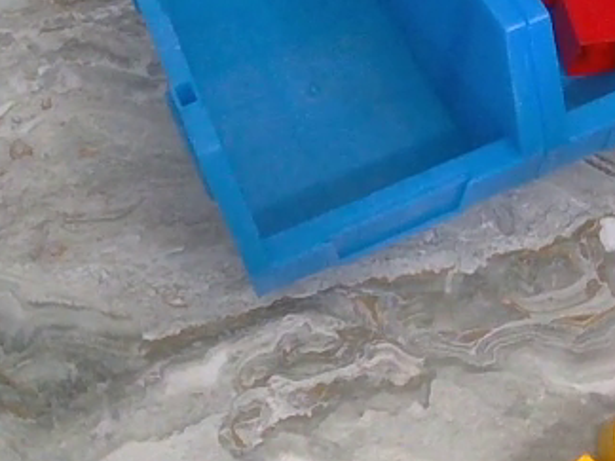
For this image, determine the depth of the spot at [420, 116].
Looks like 42.5 centimeters.

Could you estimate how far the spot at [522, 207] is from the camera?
40.3 centimeters, roughly.

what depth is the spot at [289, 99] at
I'd estimate 43.7 centimeters.

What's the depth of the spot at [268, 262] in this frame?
Somewhere near 34.2 centimeters.

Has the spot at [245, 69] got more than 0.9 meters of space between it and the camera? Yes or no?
No.

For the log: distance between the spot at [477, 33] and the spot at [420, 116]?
Just about 8.9 centimeters.

